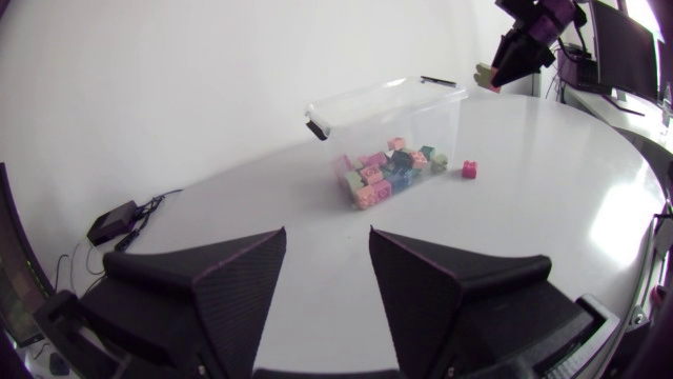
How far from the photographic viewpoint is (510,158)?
437 millimetres

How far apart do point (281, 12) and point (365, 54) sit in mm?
302

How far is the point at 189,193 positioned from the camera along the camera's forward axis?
0.675 meters

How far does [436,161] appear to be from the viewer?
0.434 metres

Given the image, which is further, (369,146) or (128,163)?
(128,163)

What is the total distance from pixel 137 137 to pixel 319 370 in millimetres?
795

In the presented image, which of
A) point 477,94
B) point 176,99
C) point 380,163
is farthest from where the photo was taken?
point 477,94

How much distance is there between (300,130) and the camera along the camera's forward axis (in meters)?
0.761

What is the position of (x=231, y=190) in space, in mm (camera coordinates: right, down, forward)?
(-261, 50, 619)

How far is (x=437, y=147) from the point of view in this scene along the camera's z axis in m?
0.413

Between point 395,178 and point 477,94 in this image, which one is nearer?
point 395,178

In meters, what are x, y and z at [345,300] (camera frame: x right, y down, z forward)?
(0.025, 0.173, 0.288)

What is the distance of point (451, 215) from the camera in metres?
0.363

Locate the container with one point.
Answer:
(389,105)

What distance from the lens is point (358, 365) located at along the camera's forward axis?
204 millimetres

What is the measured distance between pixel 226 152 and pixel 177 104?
0.224 meters

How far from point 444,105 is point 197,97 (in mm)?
648

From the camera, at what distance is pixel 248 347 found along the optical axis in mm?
63
